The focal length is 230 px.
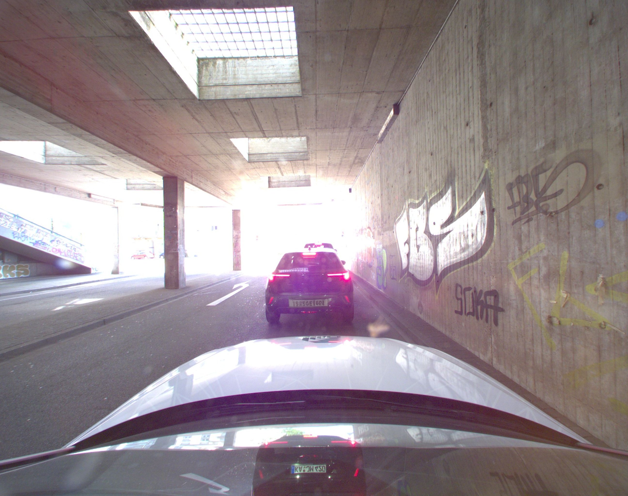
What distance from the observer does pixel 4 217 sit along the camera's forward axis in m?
11.2

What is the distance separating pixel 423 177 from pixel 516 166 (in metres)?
2.12

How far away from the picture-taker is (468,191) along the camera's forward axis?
3.15m

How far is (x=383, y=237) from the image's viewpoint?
7.21 m

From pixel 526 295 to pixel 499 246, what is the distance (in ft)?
1.87

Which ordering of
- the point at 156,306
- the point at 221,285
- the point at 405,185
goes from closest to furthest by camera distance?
1. the point at 405,185
2. the point at 156,306
3. the point at 221,285

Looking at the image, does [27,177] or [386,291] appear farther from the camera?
[27,177]

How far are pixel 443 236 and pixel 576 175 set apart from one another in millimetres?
1966

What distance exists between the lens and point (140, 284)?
1049cm

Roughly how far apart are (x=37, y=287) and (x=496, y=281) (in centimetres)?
1681

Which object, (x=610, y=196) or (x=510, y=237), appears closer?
(x=610, y=196)

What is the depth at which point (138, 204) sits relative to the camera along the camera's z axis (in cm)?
1680

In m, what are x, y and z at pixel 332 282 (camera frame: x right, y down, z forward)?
(0.27, 0.68, 4.45)

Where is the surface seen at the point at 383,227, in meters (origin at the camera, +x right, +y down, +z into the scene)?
(1.99, -0.59, 7.16)

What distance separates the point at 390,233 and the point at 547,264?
4.49 m

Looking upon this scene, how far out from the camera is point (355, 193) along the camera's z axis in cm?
1209

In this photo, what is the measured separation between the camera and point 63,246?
13.9 metres

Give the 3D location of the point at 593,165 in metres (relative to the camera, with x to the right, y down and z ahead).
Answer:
(2.03, -0.59, 1.73)

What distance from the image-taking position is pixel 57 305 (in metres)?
6.59

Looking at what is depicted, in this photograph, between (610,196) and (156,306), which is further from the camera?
(156,306)

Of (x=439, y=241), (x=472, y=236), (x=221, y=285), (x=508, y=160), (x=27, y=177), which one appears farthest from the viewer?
(x=27, y=177)

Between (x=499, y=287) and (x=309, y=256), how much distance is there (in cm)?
317

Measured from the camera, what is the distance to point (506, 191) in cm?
253
